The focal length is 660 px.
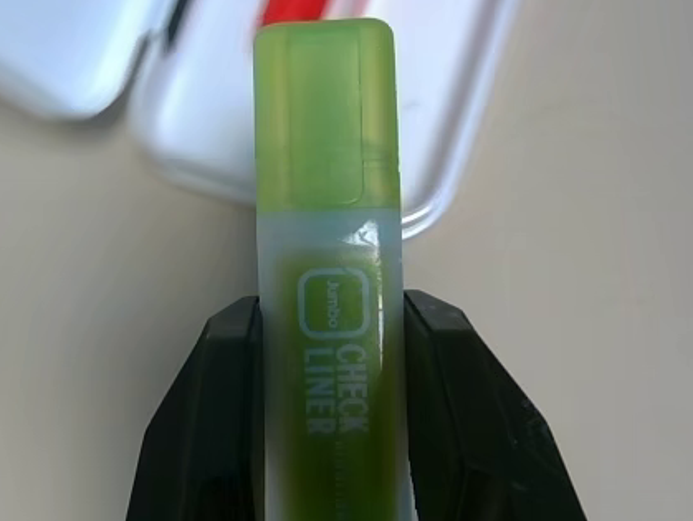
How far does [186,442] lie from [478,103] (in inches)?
5.30

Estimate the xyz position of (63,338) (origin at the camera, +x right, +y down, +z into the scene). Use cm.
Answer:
(-7.6, 2.1, 16.8)

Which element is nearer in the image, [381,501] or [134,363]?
[381,501]

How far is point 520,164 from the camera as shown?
182 mm

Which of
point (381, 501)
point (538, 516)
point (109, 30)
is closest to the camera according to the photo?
point (538, 516)

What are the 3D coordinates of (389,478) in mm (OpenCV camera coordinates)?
(7, 35, 105)

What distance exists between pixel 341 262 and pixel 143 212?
0.089m

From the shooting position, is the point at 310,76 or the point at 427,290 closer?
the point at 310,76

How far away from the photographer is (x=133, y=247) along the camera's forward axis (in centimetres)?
17.4

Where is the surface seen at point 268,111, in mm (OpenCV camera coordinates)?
(-13, -25, 111)

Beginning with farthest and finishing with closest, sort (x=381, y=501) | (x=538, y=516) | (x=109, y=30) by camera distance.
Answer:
(x=109, y=30) → (x=381, y=501) → (x=538, y=516)

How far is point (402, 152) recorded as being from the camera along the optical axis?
7.03 inches

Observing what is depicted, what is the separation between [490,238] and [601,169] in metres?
0.035

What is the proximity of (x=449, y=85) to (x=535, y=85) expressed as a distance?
24mm

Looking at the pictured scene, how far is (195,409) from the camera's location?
0.084 m

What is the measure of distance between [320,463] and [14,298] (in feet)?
0.366

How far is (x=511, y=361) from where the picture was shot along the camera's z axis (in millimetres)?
171

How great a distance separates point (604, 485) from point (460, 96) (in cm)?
10.7

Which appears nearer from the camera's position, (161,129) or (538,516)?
(538,516)

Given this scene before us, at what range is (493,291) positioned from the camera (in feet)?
0.572

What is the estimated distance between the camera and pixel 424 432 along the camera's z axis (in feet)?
0.320

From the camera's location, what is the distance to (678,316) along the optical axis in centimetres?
17.4

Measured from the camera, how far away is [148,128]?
177 mm
